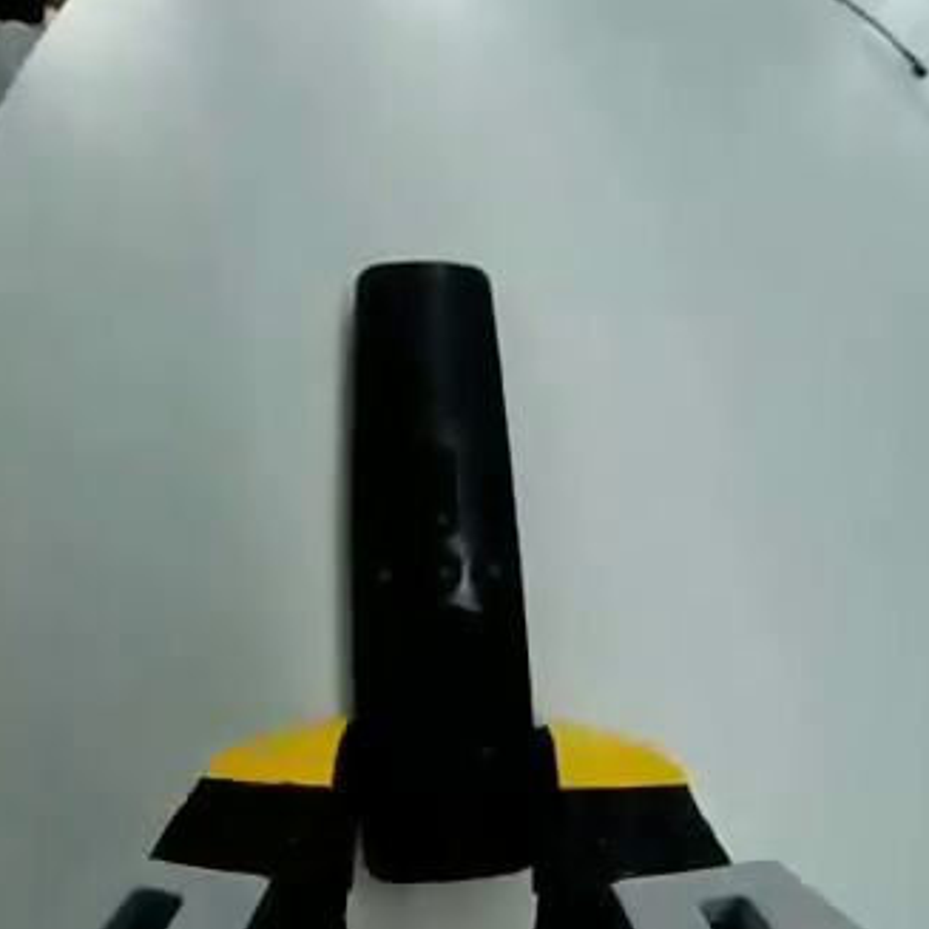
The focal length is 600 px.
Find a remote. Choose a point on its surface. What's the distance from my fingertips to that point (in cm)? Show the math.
Where the fingertips would meet: at (488, 677), depth ~ 12.8 cm
Remote: at (438, 555), depth ~ 12.5 cm
Ahead = object depth - fingertip depth = 12.5 - 12.8 = -0.3 cm
Right of the fingertips ~ -1.1 cm
Down from the fingertips ~ -3.0 cm
Total distance = sqrt(ahead**2 + right**2 + down**2) = sqrt((-0.3)**2 + (-1.1)**2 + (-3.0)**2) = 3.2 cm
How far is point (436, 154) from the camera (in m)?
0.202
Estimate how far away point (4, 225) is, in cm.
19.0
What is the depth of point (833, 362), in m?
0.169
